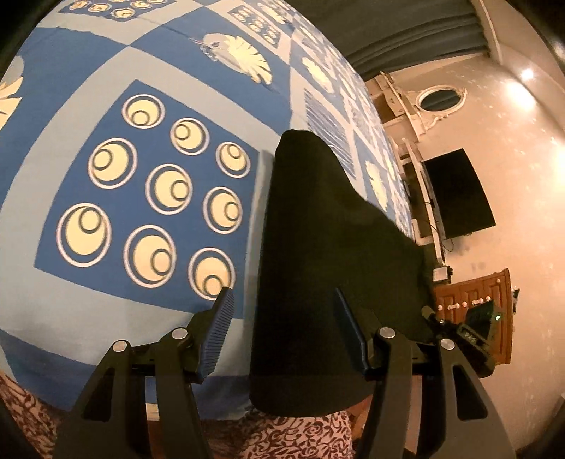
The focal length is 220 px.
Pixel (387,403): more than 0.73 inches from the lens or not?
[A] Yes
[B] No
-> [A] Yes
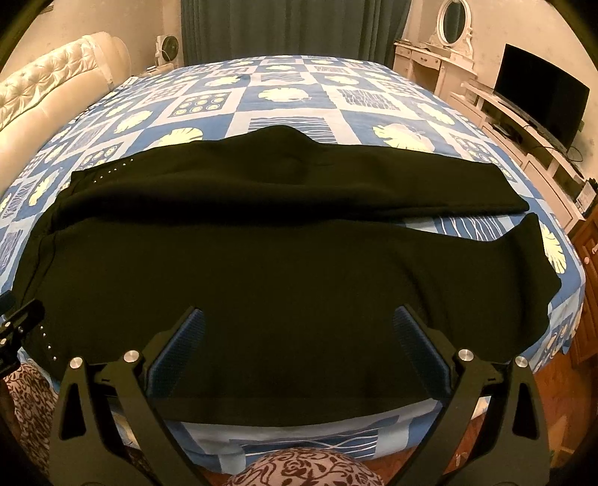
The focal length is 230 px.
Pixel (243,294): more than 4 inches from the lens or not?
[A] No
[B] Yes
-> [B] Yes
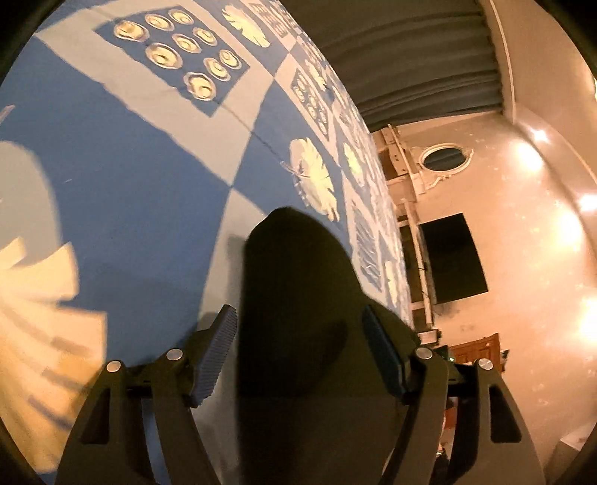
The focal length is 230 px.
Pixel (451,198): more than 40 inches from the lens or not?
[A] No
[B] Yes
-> [B] Yes
